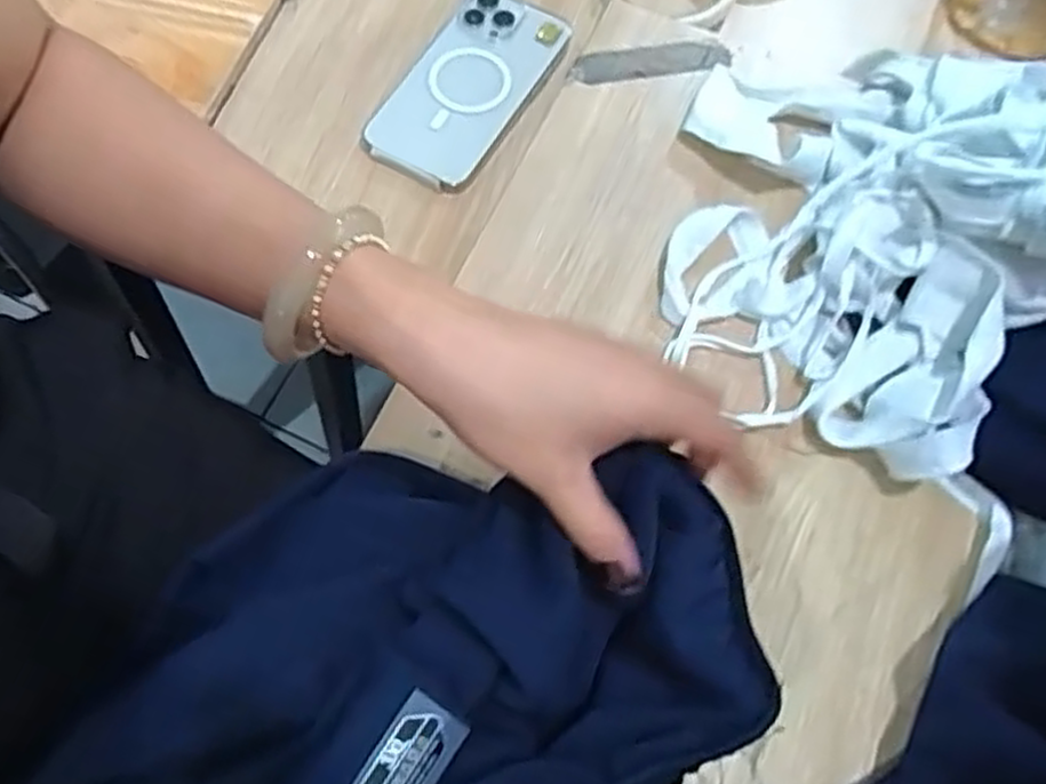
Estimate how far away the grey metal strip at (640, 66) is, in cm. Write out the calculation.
Opposite edges: (569, 72), (730, 51)
True size ≈ 10.1 cm
Size in the image = √((730 - 569)² + (72 - 51)²) = 162 px
Focal length ≈ 840 px
Depth = focal length · true size / size in the image = 840 · 10.1 / 162 = 52.4 cm
